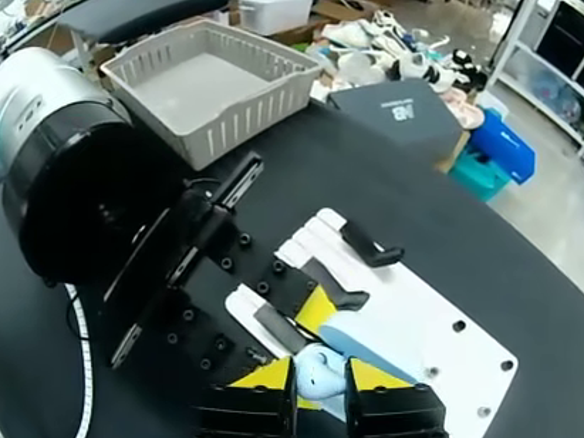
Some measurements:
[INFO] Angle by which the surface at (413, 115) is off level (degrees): 12°
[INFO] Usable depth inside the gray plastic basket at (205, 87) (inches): 3.1 inches
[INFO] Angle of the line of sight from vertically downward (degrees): 34°
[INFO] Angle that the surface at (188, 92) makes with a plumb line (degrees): 89°
